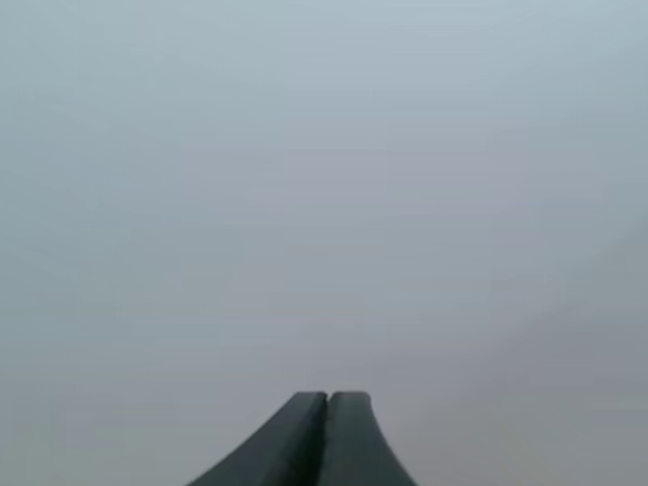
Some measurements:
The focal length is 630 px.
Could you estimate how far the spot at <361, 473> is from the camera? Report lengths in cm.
8.4 centimetres
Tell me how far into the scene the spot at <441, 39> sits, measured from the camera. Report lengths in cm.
47.7 centimetres
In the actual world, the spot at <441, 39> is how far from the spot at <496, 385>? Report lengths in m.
0.290 metres
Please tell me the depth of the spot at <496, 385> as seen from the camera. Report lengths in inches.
20.7 inches
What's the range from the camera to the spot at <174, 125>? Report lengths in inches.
18.5 inches
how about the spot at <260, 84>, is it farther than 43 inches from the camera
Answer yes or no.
no
